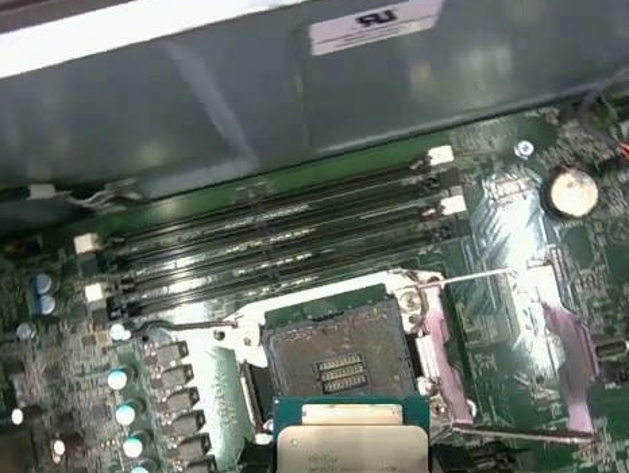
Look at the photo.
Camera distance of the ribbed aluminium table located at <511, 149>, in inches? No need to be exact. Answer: Not visible
